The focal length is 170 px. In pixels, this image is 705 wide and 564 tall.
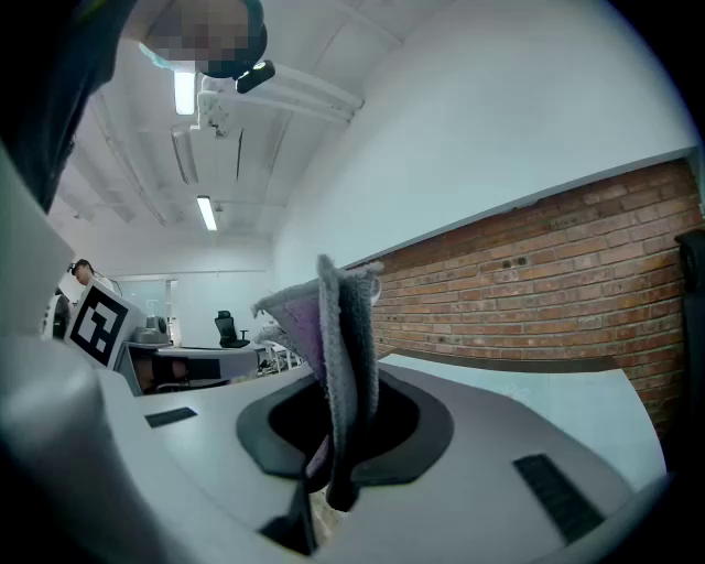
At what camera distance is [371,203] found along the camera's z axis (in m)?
1.064

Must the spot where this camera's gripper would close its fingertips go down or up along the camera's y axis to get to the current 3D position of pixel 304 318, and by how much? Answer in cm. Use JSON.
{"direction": "up", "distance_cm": 3.4}

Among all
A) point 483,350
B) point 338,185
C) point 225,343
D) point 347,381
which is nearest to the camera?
point 347,381

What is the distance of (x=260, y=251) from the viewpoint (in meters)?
3.783

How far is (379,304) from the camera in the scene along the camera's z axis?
4.092 ft

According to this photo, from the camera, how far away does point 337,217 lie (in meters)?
1.429

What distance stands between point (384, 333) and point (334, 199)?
1.248m

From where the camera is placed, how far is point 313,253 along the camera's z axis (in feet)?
6.214

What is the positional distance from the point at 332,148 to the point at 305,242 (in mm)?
1154

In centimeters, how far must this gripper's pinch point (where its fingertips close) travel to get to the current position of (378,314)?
119.4

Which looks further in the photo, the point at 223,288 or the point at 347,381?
the point at 223,288

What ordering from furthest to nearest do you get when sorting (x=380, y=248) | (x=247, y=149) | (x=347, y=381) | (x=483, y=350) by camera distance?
(x=247, y=149) > (x=380, y=248) > (x=483, y=350) > (x=347, y=381)

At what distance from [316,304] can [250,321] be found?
13.663 ft

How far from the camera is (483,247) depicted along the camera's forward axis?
2.172 feet

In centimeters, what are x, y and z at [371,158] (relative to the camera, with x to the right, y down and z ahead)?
(14.0, -86.7, 102.2)

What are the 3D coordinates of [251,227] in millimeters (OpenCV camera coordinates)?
(-2349, -1230, 3452)

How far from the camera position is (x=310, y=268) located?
1980 mm

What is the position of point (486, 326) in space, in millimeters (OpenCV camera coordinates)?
(639, 223, 650)

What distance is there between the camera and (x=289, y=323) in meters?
0.076

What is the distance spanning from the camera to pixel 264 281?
3.740 metres

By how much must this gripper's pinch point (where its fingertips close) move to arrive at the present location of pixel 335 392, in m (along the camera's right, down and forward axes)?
(-0.001, -0.002, -0.040)

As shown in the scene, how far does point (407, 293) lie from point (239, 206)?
10.817 ft

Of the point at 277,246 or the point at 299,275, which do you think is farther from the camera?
the point at 277,246

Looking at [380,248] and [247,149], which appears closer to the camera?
[380,248]

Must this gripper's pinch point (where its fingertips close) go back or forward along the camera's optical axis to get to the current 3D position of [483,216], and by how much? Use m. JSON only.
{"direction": "forward", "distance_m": 0.474}

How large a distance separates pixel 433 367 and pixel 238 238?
447.1cm

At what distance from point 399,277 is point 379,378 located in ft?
3.460
